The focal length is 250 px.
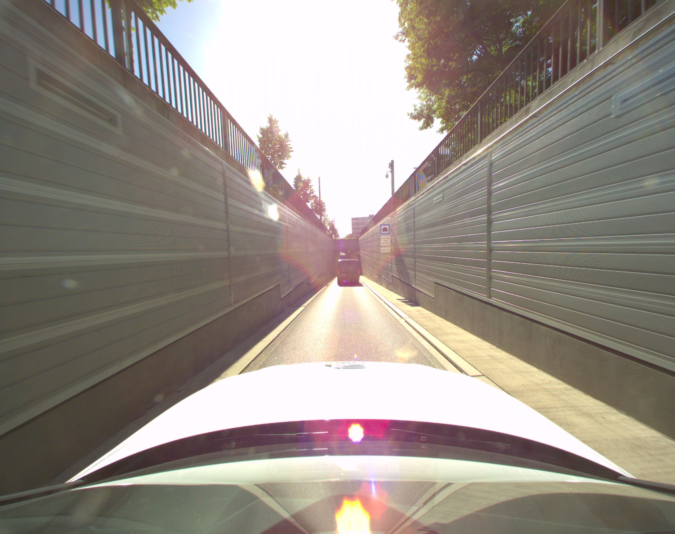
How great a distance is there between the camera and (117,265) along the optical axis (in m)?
2.40

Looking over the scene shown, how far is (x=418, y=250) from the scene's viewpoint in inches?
365

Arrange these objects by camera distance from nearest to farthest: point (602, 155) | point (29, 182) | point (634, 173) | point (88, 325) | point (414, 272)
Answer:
point (29, 182) < point (88, 325) < point (634, 173) < point (602, 155) < point (414, 272)

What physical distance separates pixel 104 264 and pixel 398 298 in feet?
34.6

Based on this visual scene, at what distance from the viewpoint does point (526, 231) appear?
3.70 meters

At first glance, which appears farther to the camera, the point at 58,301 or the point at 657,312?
the point at 657,312

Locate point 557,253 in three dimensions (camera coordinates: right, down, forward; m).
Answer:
(2.71, -0.15, 3.18)

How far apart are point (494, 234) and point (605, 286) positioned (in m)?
2.04

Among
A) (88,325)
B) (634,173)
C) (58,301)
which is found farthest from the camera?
(634,173)

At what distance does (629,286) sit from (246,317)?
5802 mm

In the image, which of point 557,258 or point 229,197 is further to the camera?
point 229,197

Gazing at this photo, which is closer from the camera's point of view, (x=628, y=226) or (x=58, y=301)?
(x=58, y=301)

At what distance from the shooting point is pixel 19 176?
1701 mm

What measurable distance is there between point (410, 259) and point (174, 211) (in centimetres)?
866

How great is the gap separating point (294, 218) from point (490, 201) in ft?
26.7

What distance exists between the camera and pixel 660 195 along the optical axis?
2.14 meters

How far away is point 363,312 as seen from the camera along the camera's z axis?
856 centimetres

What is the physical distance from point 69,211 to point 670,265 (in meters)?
4.89

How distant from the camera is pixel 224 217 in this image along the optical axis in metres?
4.61

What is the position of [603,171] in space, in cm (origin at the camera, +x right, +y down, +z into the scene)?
(268, -95, 259)

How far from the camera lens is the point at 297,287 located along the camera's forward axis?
11422mm

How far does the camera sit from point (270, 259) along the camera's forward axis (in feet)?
24.3

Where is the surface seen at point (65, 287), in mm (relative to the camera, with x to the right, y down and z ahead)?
(-2129, 171, 1941)
